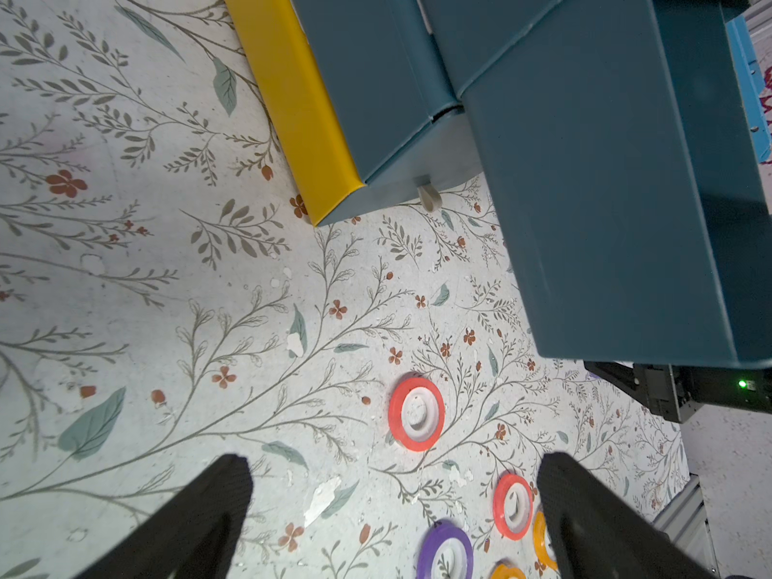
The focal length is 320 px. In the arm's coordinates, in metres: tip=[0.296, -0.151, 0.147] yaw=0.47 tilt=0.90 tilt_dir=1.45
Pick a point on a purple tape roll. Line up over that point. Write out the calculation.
Purple tape roll: at (446, 537)
Going straight down, the gripper lands at: (274, 416)
Error right in the picture ≈ 0.145 m
Error up in the picture ≈ -0.099 m
Picture right, in the arm's axes = (cos(yaw), sin(yaw)) = (cos(0.47), sin(0.47)) = (0.892, 0.453)
Picture up, in the arm's axes = (-sin(yaw), cos(yaw)) = (-0.453, 0.892)
Move = error right · picture right + error up · picture up = 0.145 · (0.892, 0.453) + (-0.099) · (-0.453, 0.892) = (0.174, -0.023) m
Goal = tip + move = (0.296, -0.151) + (0.174, -0.023) = (0.470, -0.174) m
Length of the move = √(0.174² + (-0.023)²) = 0.176 m
Lined up before the move (within 0.02 m)? 0.176 ≥ 0.02, so no
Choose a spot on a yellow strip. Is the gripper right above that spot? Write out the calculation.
Yellow strip: at (272, 39)
Going straight down, the gripper lands at: (274, 416)
Error right in the picture ≈ -0.032 m
Error up in the picture ≈ 0.213 m
Picture right, in the arm's axes = (cos(yaw), sin(yaw)) = (cos(0.47), sin(0.47)) = (0.892, 0.453)
Picture up, in the arm's axes = (-sin(yaw), cos(yaw)) = (-0.453, 0.892)
Move = error right · picture right + error up · picture up = -0.032 · (0.892, 0.453) + 0.213 · (-0.453, 0.892) = (-0.125, 0.175) m
Goal = tip + move = (0.296, -0.151) + (-0.125, 0.175) = (0.171, 0.024) m
Length of the move = √((-0.125)² + 0.175²) = 0.215 m
Lined up (within 0.02 m)? 0.215 ≥ 0.02, so no
